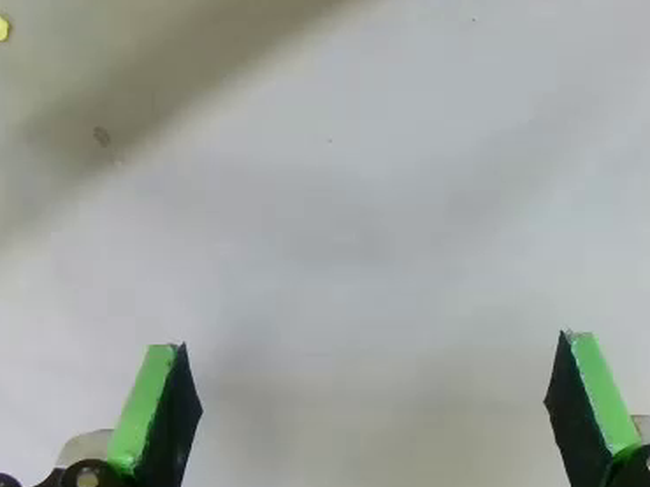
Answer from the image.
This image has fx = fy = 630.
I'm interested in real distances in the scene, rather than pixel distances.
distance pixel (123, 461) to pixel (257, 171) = 150 mm
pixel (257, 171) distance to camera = 236 mm
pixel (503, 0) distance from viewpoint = 219 mm
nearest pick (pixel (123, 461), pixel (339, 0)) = Pixel (123, 461)
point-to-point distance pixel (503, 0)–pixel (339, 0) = 62 mm
